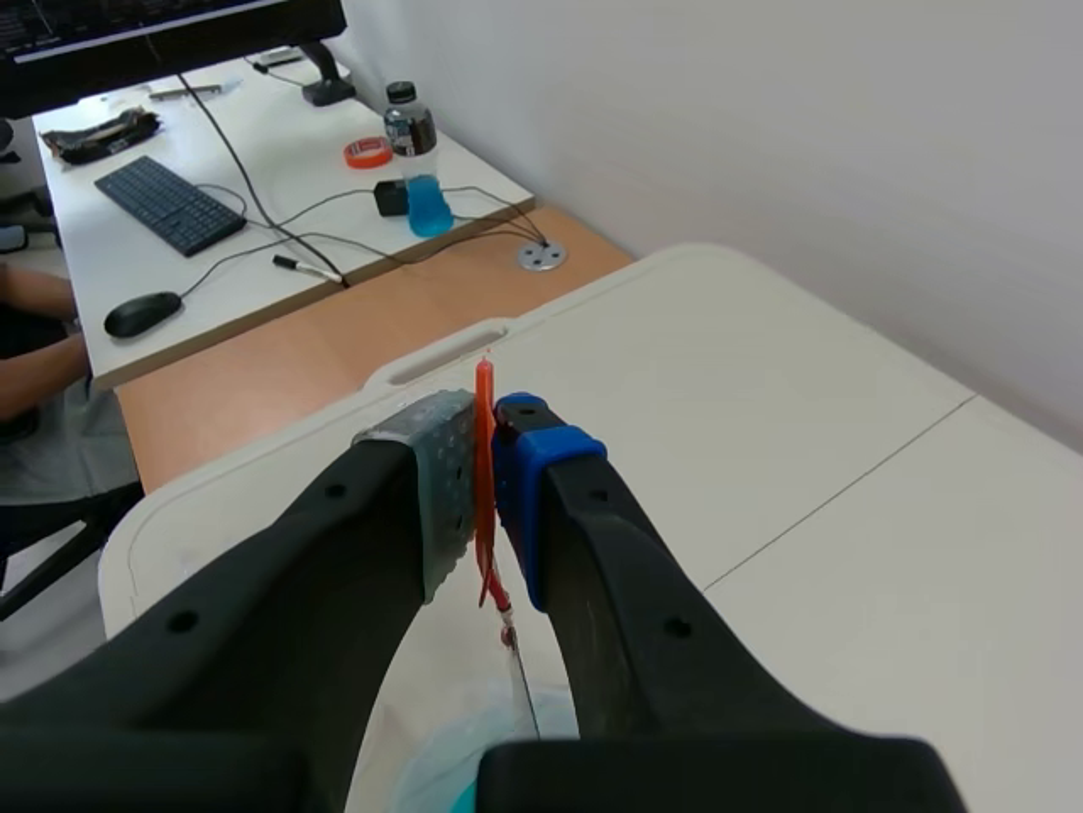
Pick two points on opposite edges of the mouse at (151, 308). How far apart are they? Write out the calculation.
Real span: about 10.5 cm
Edge pixels: (106, 331), (178, 295)
Span in the image = sqrt((178 - 106)^2 + (331 - 295)^2) = 80 px
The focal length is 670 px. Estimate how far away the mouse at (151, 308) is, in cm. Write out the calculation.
Distance = focal length * real span / span in the image = 670 * 10.5 / 80 = 87.9 cm
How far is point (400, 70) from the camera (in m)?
1.350
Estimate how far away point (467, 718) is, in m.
0.332
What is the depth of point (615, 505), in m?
0.088
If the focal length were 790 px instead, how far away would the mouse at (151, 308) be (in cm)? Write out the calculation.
Distance = focal length * real span / span in the image = 790 * 10.5 / 80 = 103.7 cm
